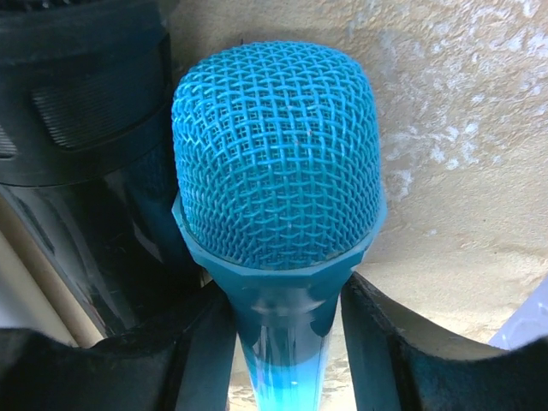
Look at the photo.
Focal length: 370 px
Estimate depth: the surface at (203,66). A rough figure will do. Approximately 7 centimeters.
Pick the farther one: the surface at (193,277) or the black microphone near (52,103). I'd go with the surface at (193,277).
Let me know the depth of the blue microphone near (276,154). A rough figure will do. 7 centimeters or so.
Camera-to-surface at (331,167) range? A rough figure will do. Looks like 7 centimeters.
I'd like the distance from the camera to the surface at (296,121). A rough figure will do. I'd say 7 centimeters.
depth from camera for the surface at (377,61)
A rough figure will do. About 9 centimeters from the camera.
How far is the surface at (185,43) from me, looking through this camera? A rough figure will do. 9 centimeters from the camera.
Tell me the distance between the surface at (331,167) and the black microphone near (52,103). A rough figure will do. It's about 5 centimeters.
